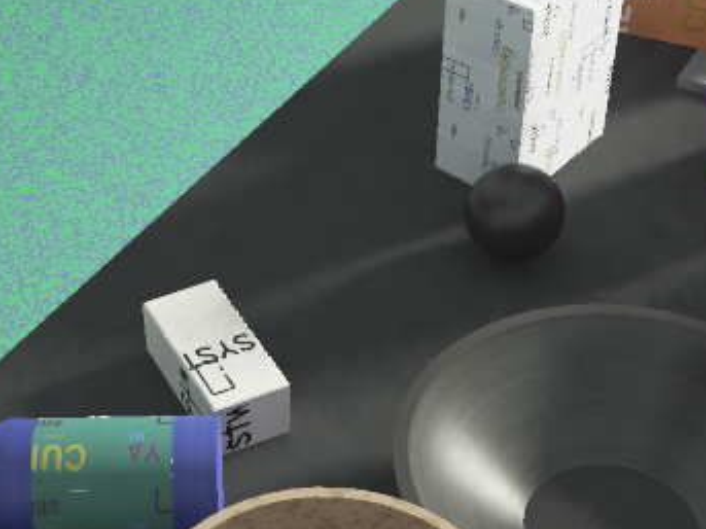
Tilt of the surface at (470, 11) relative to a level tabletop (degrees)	90
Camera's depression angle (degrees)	40
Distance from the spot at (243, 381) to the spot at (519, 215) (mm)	136
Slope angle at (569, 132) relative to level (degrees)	90
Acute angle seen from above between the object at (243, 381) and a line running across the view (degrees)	62
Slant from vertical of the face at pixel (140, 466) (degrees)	59
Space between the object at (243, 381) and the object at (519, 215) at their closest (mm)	106
